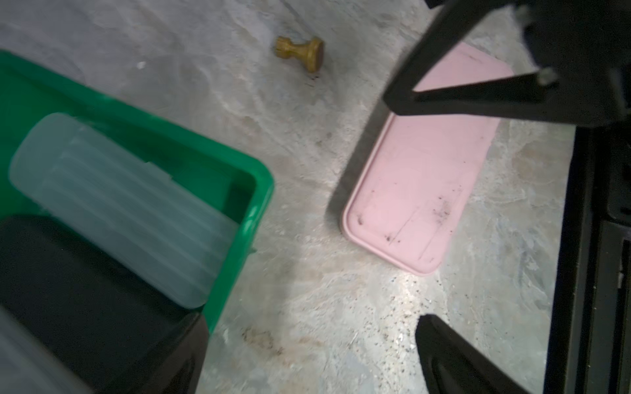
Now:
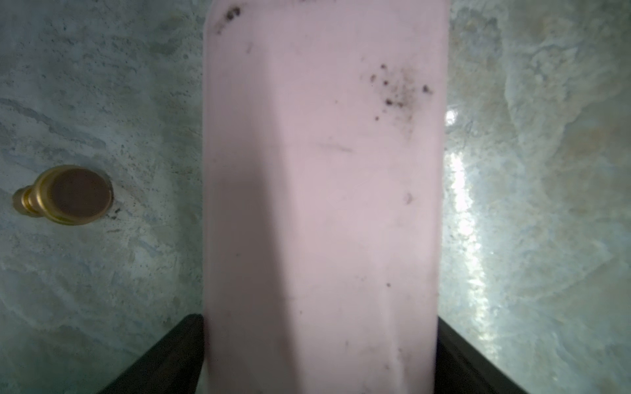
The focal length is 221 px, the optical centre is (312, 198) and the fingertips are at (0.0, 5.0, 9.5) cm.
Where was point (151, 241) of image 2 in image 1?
[329, 100]
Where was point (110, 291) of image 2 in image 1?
[290, 113]
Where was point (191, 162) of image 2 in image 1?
[369, 77]
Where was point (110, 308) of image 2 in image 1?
[285, 121]
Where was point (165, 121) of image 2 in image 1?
[364, 53]
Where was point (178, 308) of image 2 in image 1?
[328, 138]
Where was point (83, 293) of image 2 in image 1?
[271, 106]
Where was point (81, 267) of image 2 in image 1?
[278, 92]
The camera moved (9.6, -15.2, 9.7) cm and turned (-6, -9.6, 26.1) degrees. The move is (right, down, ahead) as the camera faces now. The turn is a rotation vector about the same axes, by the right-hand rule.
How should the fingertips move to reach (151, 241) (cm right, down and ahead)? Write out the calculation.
In image 1: (329, 100)
Lens distortion: small
Corrected for the turn = (329, 100) rotated by (6, 9.6, -26.1) degrees = (314, 65)
Shift in y = 65 - 241 = -176 px
Pixels from centre = 65 - 198 = -133 px
Depth = (focal length * move down - pixels from centre * move ahead) / shift = (221 * (-15.2) - (-133) * 9.7) / (-176) = (-3359.2 - (-1290.1)) / (-176) = -2069.1 / (-176) = 11.8 cm
Right of the camera = (x - centre x) * depth / focal length = (151 - 312) * 11.8 / 221 = -8.6 cm
Down from the camera = (y - centre y) * depth / focal length = (241 - 198) * 11.8 / 221 = 2.3 cm
Offset = (right, down, depth) - fingertips = (-8.6, 2.3, 11.8) - (0.0, 5.0, 9.5) = (-8.6, -2.7, 2.3) cm
Between the fingers? no
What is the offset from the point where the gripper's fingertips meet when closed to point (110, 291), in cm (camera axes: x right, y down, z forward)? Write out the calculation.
In image 1: (290, 113)
Lens distortion: small
Corrected for the turn = (290, 113) rotated by (6, 9.6, -26.1) degrees = (284, 99)
Shift in y = 99 - 291 = -192 px
Pixels from centre = 99 - 198 = -99 px
Depth = (focal length * move down - pixels from centre * move ahead) / shift = (221 * (-15.2) - (-99) * 9.7) / (-192) = (-3359.2 - (-960.3)) / (-192) = -2398.9 / (-192) = 12.5 cm
Right of the camera: about -11.5 cm
Down from the camera: about 5.0 cm
Offset = (right, down, depth) - fingertips = (-11.5, 5.0, 12.5) - (0.0, 5.0, 9.5) = (-11.5, 0.0, 3.0) cm
Between the fingers? no
